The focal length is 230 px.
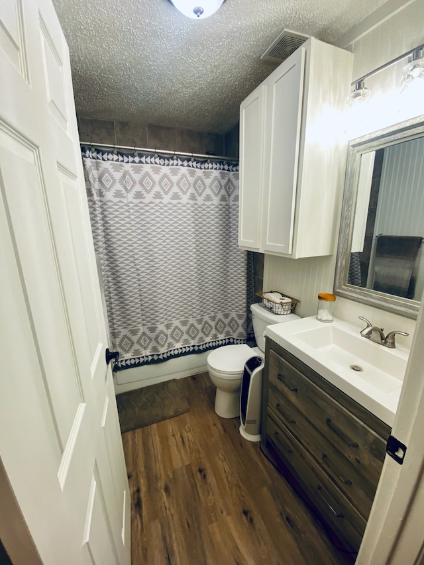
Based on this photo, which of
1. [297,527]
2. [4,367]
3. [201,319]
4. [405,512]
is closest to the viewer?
[4,367]

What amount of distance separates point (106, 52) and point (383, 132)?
57.8 inches

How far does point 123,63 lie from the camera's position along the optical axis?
51.7 inches

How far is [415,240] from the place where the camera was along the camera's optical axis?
1.02 meters

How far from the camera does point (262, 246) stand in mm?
1563

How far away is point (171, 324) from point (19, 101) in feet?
6.16

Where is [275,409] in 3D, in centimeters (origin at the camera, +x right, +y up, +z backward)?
(38, -75, -136)

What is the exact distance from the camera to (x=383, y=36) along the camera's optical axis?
41.3 inches

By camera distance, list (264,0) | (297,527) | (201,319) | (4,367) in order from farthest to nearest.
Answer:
(201,319), (297,527), (264,0), (4,367)

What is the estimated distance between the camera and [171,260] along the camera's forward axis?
2.03 m

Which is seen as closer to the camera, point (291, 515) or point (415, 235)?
point (415, 235)

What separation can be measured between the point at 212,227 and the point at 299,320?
114 centimetres

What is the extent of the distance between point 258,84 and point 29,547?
7.17 ft

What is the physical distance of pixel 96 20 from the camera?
105 centimetres

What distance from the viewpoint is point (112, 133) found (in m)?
1.97

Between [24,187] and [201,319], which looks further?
[201,319]

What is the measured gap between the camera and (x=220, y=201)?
208 cm

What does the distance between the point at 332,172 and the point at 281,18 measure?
2.40ft

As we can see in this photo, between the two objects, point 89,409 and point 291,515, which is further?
point 291,515

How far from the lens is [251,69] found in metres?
1.41

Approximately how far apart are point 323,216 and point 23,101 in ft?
4.32

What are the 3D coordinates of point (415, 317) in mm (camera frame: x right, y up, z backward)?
(901, -155, -1023)

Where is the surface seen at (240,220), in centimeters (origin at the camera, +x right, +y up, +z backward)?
(22, 47, -177)
